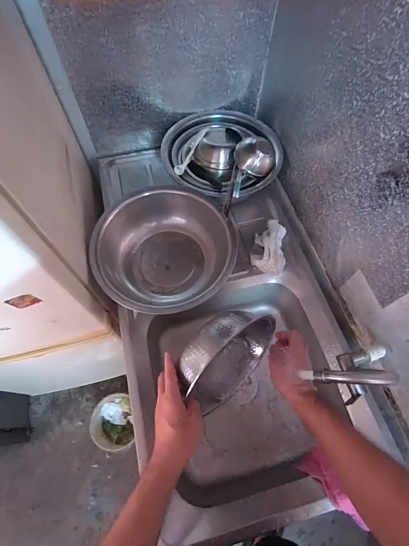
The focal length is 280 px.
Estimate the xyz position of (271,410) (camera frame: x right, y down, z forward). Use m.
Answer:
(0.183, 0.377, 0.777)

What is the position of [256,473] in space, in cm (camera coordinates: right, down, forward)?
(10.8, 41.4, 58.8)

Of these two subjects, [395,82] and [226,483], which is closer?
[395,82]

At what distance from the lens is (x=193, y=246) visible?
787mm

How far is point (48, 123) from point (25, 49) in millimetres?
159

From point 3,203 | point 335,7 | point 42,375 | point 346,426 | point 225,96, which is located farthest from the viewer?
point 42,375

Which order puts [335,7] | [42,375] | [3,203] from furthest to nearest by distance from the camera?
[42,375] > [335,7] > [3,203]

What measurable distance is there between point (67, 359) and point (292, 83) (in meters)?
1.351

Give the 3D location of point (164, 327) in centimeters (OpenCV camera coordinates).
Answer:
(-11.3, 15.3, 80.2)

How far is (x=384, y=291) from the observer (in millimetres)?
549

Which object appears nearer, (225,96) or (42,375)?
(225,96)

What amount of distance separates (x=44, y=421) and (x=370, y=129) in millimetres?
1632

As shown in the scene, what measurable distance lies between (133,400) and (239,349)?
0.818 feet

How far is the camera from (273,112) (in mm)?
872

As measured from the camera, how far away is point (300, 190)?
2.565 feet

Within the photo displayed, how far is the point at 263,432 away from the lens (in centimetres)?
75.6

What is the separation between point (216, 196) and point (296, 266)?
0.907 feet

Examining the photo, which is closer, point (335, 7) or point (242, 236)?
point (335, 7)

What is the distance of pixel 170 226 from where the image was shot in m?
0.720

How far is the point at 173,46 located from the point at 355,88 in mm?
472

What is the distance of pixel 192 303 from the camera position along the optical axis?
0.616 m

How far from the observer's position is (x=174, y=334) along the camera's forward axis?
31.25 inches

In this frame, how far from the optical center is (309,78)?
0.634 meters
